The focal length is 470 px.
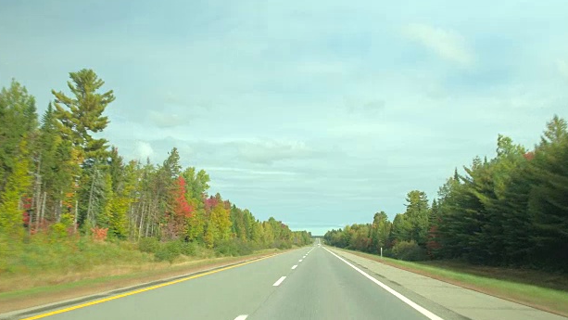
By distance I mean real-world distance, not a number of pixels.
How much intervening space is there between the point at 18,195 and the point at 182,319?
1729 inches

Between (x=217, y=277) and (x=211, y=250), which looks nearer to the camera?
(x=217, y=277)

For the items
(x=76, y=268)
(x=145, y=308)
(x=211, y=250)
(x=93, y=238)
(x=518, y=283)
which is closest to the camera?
(x=145, y=308)

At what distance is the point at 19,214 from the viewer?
45.9m

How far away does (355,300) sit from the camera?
13.8m

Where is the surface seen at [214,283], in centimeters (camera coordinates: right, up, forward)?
(-269, -477, 1836)

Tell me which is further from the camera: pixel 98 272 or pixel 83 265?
pixel 83 265

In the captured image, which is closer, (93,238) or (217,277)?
(217,277)

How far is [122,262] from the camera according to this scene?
147 feet

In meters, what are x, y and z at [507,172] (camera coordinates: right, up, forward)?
(21.24, -1.14, 45.10)

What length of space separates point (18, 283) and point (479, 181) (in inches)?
1668

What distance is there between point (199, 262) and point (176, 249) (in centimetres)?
1308

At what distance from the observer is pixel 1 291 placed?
1727 cm

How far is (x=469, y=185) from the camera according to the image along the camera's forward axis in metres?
53.0

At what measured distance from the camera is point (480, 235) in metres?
45.3

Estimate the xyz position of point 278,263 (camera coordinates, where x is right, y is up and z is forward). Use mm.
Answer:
(-428, -7964, 36382)

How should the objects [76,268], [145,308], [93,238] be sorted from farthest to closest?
[93,238] > [76,268] > [145,308]

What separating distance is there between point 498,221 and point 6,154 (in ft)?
155

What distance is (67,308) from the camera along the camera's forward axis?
1098cm

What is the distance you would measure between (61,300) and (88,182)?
62.1 meters

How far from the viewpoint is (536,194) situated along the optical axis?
99.9 ft

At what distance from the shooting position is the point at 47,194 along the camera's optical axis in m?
59.3

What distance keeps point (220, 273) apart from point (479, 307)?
1489cm
